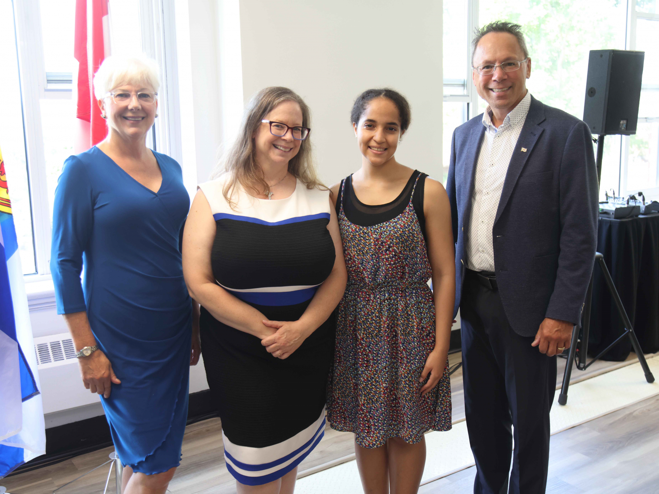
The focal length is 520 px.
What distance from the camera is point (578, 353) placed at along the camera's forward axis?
142 inches

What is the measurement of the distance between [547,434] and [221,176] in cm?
142

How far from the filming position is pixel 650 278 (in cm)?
387

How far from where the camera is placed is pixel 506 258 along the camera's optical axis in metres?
1.74

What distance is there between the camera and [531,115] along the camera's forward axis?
177cm

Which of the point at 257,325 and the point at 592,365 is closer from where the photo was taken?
the point at 257,325

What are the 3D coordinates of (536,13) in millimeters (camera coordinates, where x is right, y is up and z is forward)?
(1906, 2143, 4797)

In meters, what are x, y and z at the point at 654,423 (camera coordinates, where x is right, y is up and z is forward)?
(1.76, -0.95, 2.82)

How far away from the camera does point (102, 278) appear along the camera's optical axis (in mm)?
1545

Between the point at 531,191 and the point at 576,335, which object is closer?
the point at 531,191

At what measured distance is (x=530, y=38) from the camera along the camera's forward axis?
4.83 metres

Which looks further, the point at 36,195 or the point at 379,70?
the point at 379,70

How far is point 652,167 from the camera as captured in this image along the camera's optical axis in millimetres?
5961

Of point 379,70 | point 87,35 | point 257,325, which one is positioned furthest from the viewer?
point 379,70

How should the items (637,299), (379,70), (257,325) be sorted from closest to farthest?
(257,325), (379,70), (637,299)

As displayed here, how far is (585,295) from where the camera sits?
5.37ft

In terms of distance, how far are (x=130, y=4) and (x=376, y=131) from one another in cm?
198

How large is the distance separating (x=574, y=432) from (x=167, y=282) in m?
2.29

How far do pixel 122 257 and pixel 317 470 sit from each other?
149 cm

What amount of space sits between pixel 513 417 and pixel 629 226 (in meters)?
2.48

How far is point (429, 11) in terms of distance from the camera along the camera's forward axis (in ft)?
11.3

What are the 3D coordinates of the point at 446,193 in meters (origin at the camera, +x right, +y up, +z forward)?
(0.38, 0.18, 1.71)

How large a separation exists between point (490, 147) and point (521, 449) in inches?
41.6
